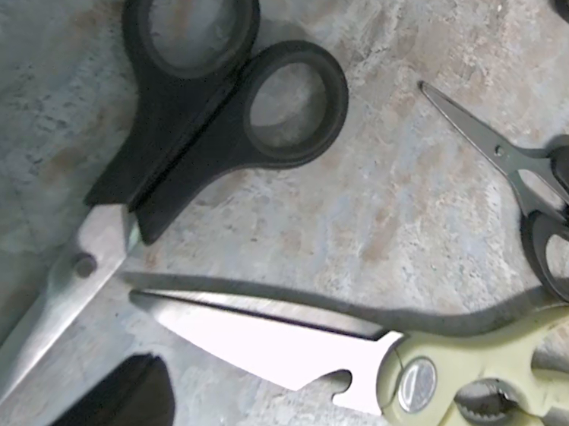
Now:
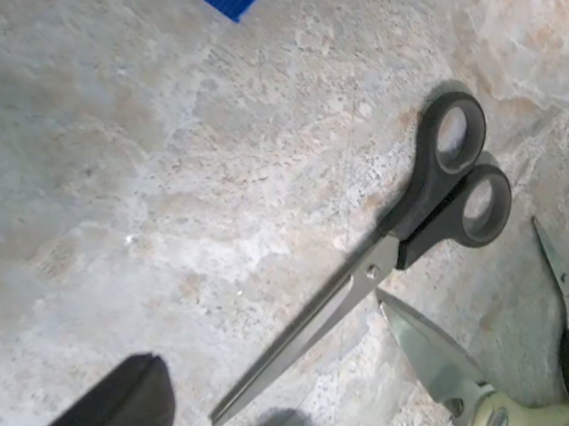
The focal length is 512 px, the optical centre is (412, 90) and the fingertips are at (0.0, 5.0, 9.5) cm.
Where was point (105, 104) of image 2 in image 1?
out of view
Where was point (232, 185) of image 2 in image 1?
out of view
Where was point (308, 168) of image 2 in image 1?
out of view
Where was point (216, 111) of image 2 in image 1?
out of view
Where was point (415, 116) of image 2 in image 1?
[110, 11]
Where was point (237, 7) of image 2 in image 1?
out of view
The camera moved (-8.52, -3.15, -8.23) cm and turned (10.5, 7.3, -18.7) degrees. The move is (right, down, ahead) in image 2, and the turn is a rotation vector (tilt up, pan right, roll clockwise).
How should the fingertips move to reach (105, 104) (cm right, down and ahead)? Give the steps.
In image 1: out of view, so can't triangulate
Depth ~ 13.2 cm
Right of the camera = (x - centre x) * depth / focal length = (105 - 412) * 13.2 / 512 = -7.9 cm
Down from the camera = (y - centre y) * depth / focal length = (104 - 90) * 13.2 / 512 = 0.4 cm
Offset = (right, down, depth) - fingertips = (-7.9, 0.4, 13.2) - (0.0, 5.0, 9.5) = (-7.9, -4.6, 3.7) cm
Between the fingers? no
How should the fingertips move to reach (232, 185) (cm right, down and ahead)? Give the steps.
In image 1: out of view, so can't triangulate
Depth ~ 15.4 cm
Right of the camera ~ -5.4 cm
Down from the camera ~ 2.7 cm
Offset = (right, down, depth) - fingertips = (-5.4, 2.7, 15.4) - (0.0, 5.0, 9.5) = (-5.4, -2.3, 5.9) cm
Between the fingers? no
